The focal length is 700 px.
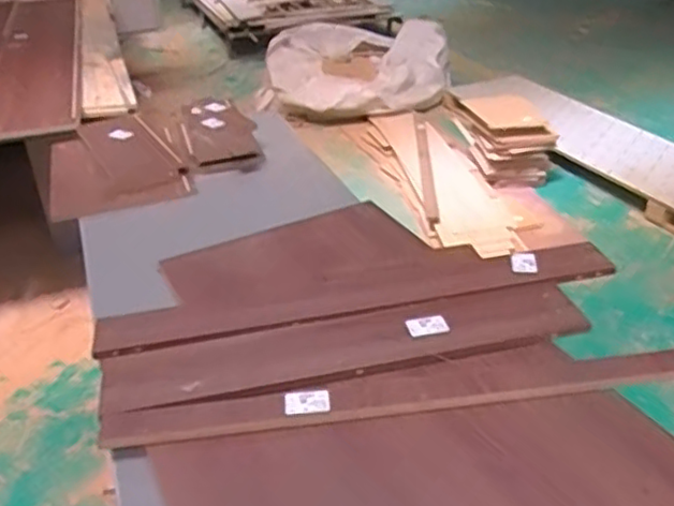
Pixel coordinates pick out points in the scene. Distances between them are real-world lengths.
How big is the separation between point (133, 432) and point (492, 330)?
1.784 ft

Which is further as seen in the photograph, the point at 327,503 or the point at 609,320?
the point at 609,320

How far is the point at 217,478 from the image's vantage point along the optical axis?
0.93m

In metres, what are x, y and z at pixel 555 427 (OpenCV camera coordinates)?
(0.288, 0.230, 0.920)

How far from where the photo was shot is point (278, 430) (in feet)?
3.08

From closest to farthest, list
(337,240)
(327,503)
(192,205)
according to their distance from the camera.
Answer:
(327,503) < (337,240) < (192,205)

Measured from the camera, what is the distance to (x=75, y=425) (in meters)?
2.19

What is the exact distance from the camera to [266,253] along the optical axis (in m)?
1.29

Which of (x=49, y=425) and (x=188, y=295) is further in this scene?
(x=49, y=425)

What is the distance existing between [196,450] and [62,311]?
1.93 meters

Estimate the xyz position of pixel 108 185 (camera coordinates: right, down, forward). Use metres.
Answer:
(-0.523, -0.154, 1.599)

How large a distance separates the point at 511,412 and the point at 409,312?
247 millimetres

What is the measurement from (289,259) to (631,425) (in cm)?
62.7

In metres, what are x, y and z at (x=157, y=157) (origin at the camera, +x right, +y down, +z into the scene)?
(-0.452, -0.241, 1.750)

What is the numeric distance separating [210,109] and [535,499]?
1347mm

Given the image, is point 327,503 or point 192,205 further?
point 192,205

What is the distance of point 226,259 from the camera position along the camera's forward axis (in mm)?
1284

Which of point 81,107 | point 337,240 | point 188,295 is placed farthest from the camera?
point 81,107

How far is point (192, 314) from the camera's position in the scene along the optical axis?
3.751ft

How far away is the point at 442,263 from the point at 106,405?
2.005 ft

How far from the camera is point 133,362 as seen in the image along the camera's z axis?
1.06 metres

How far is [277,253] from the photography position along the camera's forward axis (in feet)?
4.22

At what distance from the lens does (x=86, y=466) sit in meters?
2.05
